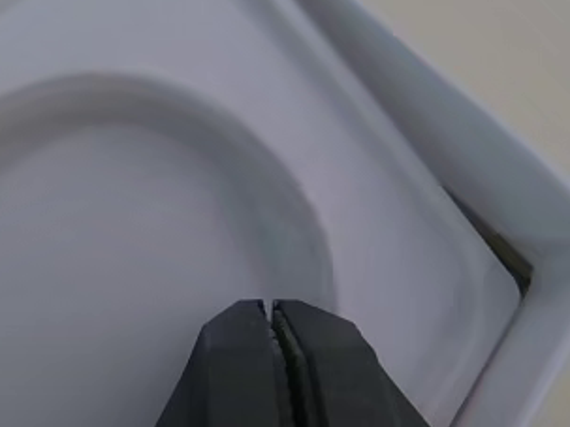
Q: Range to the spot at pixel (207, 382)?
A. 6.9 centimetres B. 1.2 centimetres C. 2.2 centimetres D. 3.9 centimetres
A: A. 6.9 centimetres
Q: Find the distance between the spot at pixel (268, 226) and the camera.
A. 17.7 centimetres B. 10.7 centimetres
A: B. 10.7 centimetres
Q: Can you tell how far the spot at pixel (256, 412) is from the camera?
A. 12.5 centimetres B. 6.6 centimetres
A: B. 6.6 centimetres
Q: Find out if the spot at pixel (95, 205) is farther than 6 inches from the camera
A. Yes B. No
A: B. No
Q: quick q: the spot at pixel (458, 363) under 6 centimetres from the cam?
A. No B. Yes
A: A. No
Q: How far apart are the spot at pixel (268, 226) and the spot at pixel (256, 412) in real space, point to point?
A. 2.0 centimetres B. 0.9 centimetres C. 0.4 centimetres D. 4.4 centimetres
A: D. 4.4 centimetres
